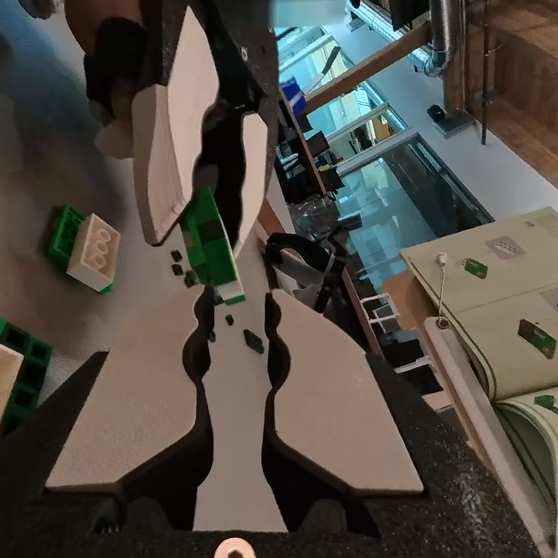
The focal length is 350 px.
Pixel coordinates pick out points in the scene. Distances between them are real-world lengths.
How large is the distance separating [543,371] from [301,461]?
1.158 feet

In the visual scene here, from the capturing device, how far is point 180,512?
0.141m

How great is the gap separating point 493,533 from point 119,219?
0.212 metres

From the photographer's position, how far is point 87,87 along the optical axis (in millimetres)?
155

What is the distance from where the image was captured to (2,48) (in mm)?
173

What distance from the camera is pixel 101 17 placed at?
0.576 feet

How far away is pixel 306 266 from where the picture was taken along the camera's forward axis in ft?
1.778

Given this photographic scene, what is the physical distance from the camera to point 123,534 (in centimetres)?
4.6

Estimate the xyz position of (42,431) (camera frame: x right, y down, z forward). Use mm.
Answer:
(-49, 31, 63)

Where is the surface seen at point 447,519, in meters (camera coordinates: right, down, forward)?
(0.027, 0.040, 0.058)

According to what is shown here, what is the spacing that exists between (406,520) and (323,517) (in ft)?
0.046

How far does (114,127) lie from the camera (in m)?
0.155

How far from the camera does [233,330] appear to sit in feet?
0.980

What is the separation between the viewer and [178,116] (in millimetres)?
137

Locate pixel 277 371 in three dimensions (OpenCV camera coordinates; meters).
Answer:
(-0.001, 0.026, 0.096)
